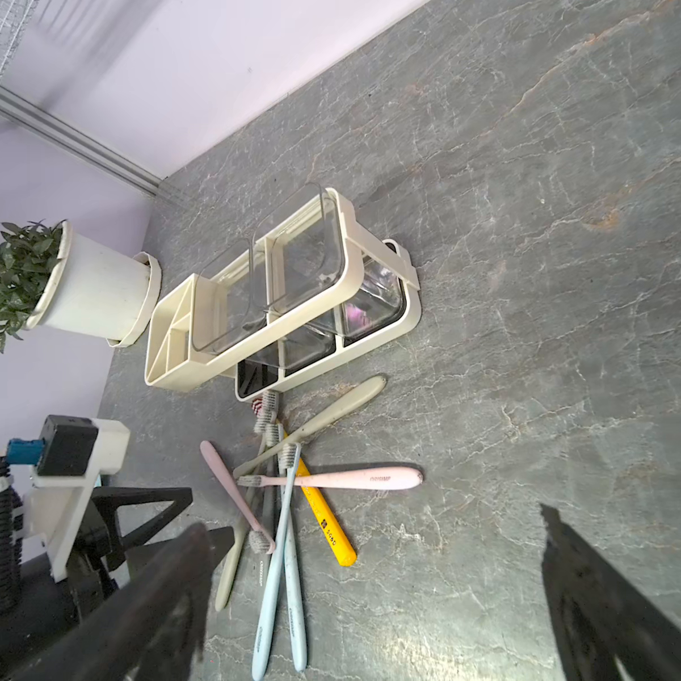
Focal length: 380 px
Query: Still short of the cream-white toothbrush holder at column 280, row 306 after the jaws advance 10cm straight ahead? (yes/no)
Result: yes
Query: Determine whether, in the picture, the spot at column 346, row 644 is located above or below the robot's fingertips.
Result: below
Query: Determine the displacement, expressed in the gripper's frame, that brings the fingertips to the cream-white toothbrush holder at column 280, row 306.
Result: left: 0.07m; down: 0.02m; forward: 0.19m
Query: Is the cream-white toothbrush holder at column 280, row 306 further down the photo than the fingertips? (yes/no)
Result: no
